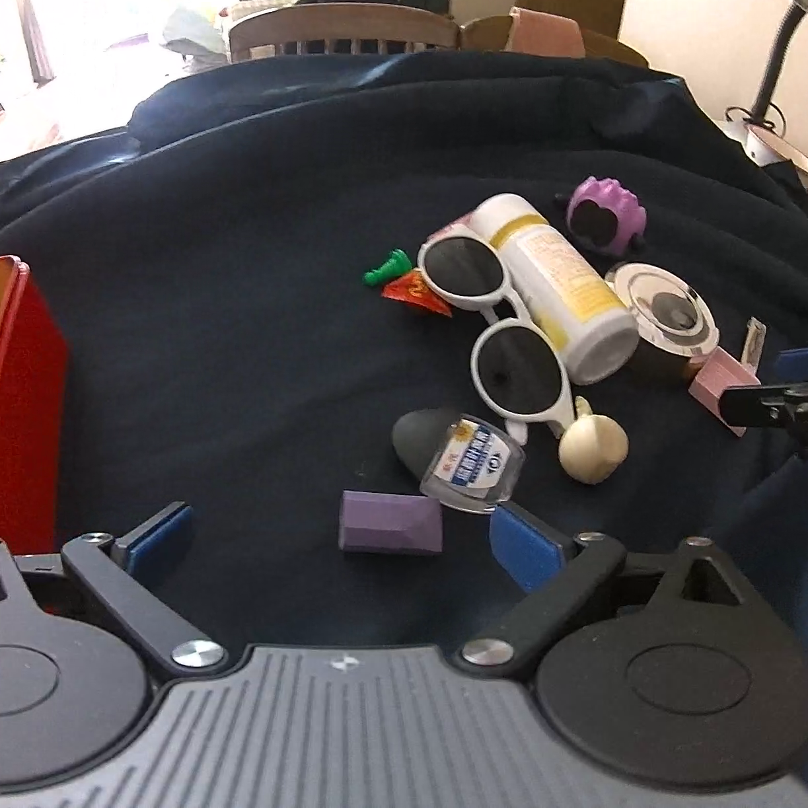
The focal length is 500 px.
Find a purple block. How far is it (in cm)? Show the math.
Location: (376, 522)
Endpoints: (390, 552), (392, 494)
Span in the image = √((392 - 390)² + (552 - 494)²) = 58 px
Physical span ≈ 2.1 cm
Depth = focal length · physical span / span in the image = 500 · 2.1 / 58 = 18.1 cm
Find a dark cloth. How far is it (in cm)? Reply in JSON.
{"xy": [240, 380], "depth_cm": 22.8}
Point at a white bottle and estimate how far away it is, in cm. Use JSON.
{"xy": [592, 332], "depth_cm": 19.3}
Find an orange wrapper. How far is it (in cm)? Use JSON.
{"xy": [409, 287], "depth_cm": 23.4}
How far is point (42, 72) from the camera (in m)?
3.062
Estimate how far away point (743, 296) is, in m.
0.255
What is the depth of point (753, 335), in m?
0.232
